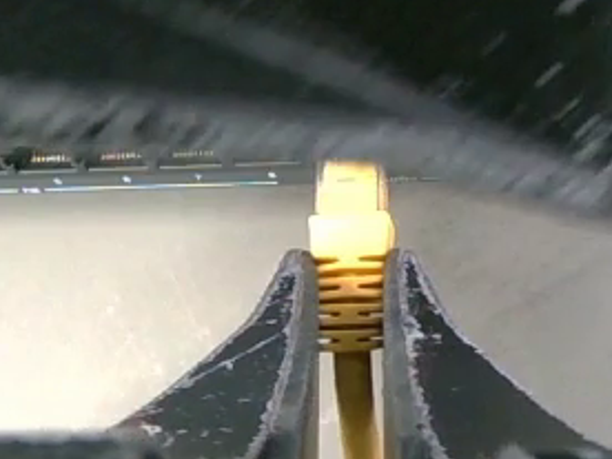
Question: Is pixel (391, 245) more in the foreground than pixel (568, 417)? (Y/N)
Answer: N.

Question: Which of these two is further from the camera: pixel (229, 440), pixel (116, 169)?
Answer: pixel (116, 169)

Question: Need depth of pixel (582, 296) from the camera. Answer in m. A rough figure will do.
Answer: 0.18

